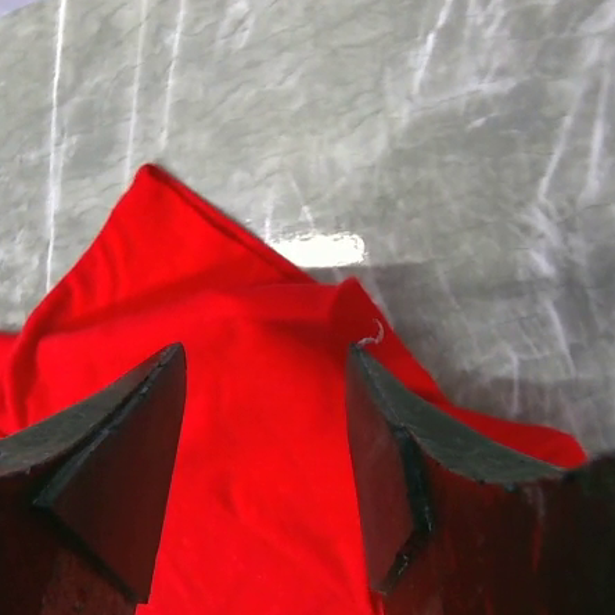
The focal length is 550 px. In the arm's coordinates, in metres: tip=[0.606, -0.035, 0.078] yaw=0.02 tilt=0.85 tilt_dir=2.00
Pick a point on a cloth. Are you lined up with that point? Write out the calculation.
Cloth: at (261, 542)
Going straight down, the gripper lands at: (310, 335)
Error right in the image ≈ -0.029 m
Error up in the image ≈ -0.090 m
Image right, in the arm's axes = (cos(yaw), sin(yaw)) = (cos(0.02), sin(0.02)) = (1.000, 0.020)
Image up, in the arm's axes = (-sin(yaw), cos(yaw)) = (-0.020, 1.000)
Move = error right * image right + error up * image up = -0.029 * (1.000, 0.020) + (-0.090) * (-0.020, 1.000) = (-0.027, -0.091) m
New position = tip + move = (0.606, -0.035) + (-0.027, -0.091) = (0.579, -0.126) m
Length of the move = sqrt((-0.027)^2 + (-0.091)^2) = 0.095 m
Lined up (within 0.02 m)? 0.095 >= 0.02, so no
